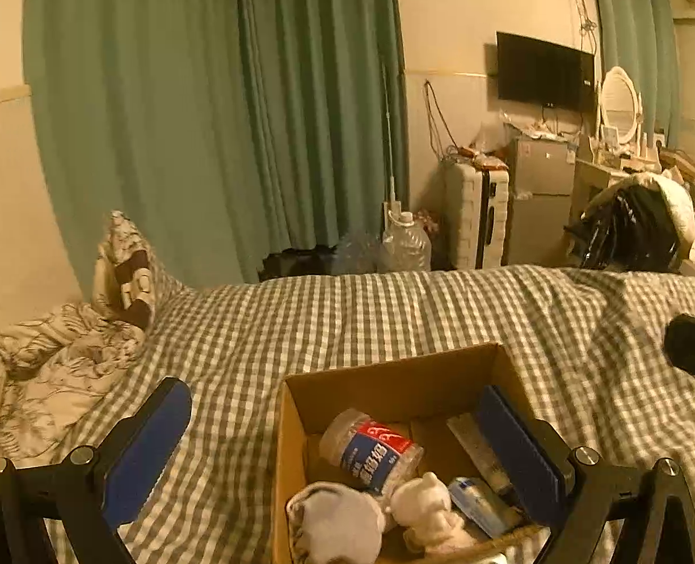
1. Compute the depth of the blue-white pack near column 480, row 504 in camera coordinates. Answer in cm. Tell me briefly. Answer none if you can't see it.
Roughly 24.9 centimeters.
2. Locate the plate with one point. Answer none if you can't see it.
none
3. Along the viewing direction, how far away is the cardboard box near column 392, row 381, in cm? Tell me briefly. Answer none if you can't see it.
It's roughly 34.1 centimeters from the lens.
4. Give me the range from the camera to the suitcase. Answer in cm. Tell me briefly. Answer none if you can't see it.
174.6 centimeters from the camera.
